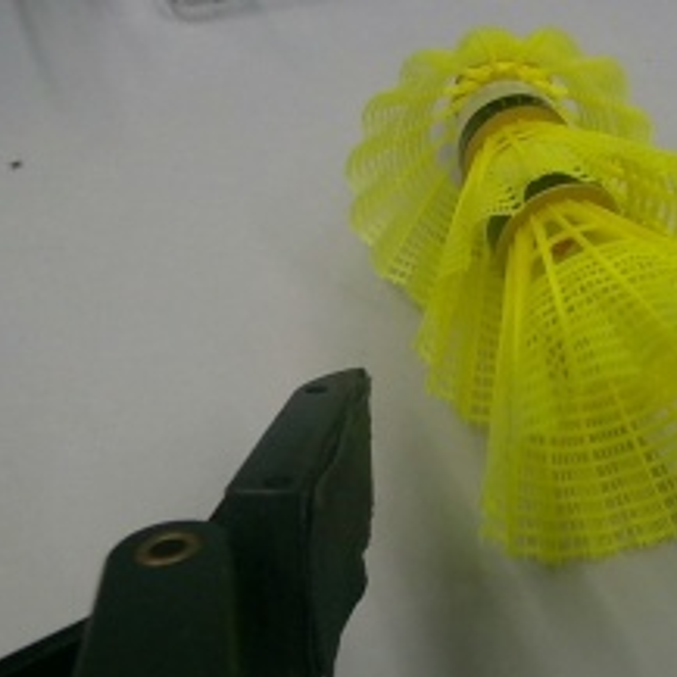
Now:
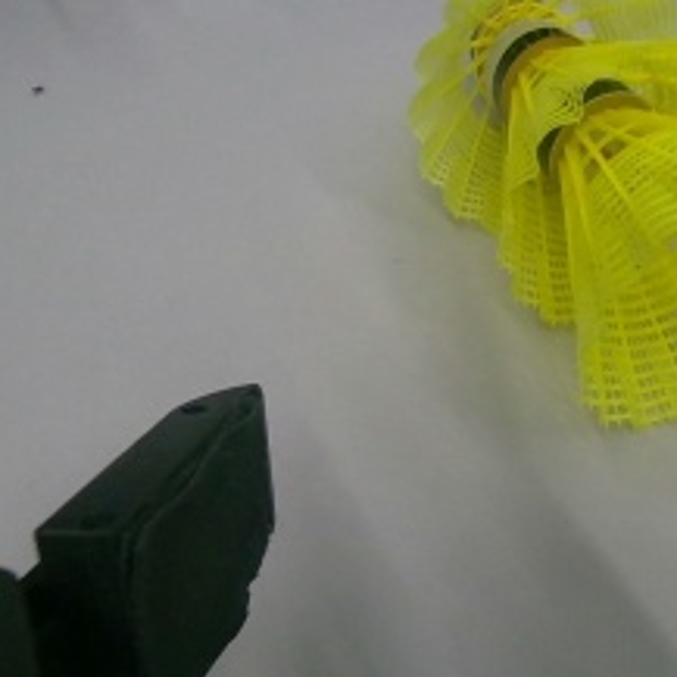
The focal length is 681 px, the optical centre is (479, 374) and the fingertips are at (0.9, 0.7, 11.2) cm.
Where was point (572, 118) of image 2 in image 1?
[513, 211]
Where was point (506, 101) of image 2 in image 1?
[468, 163]
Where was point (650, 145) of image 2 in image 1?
[603, 257]
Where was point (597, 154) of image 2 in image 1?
[546, 252]
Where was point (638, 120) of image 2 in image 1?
[599, 221]
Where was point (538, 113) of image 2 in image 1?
[484, 194]
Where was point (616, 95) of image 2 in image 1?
[581, 186]
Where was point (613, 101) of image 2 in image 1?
[576, 192]
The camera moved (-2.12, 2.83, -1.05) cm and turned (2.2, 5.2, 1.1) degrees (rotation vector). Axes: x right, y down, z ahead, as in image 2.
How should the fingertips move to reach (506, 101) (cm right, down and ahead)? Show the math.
In image 1: (468, 163)
Lens distortion: small
Without the rotation = (468, 163) rotated by (-2.2, -5.2, -1.1) degrees = (403, 191)
Shift in x = 403 - 506 = -103 px
Pixels from centre = 403 - 479 = -76 px
Depth = (focal length * move right - pixels from centre * move ahead) / shift = (681 * (-2.12) - (-76) * (-1.05)) / (-103) = (-1443.72 - 79.8) / (-103) = -1523.52 / (-103) = 14.8 cm
Right of the camera = (x - centre x) * depth / focal length = (506 - 479) * 14.8 / 681 = 0.6 cm
Down from the camera = (y - centre y) * depth / focal length = (101 - 374) * 14.8 / 681 = -5.9 cm
Offset = (right, down, depth) - fingertips = (0.6, -5.9, 14.8) - (0.9, 0.7, 11.2) = (-0.3, -6.6, 3.6) cm
Between the fingers? no
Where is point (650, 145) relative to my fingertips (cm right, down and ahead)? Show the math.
In image 1: (603, 257)
Lens distortion: small
Without the rotation = (603, 257) rotated by (-2.2, -5.2, -1.1) degrees = (538, 283)
Shift in y = 283 - 145 = 138 px
Pixels from centre = 283 - 374 = -91 px
Depth = (focal length * move down - pixels from centre * move ahead) / shift = (681 * 2.83 - (-91) * (-1.05)) / 138 = (1927.23 - 95.55) / 138 = 1831.68 / 138 = 13.3 cm
Right of the camera = (x - centre x) * depth / focal length = (650 - 479) * 13.3 / 681 = 3.3 cm
Down from the camera = (y - centre y) * depth / focal length = (145 - 374) * 13.3 / 681 = -4.5 cm
Offset = (right, down, depth) - fingertips = (3.3, -4.5, 13.3) - (0.9, 0.7, 11.2) = (2.4, -5.2, 2.1) cm
Between the fingers? no
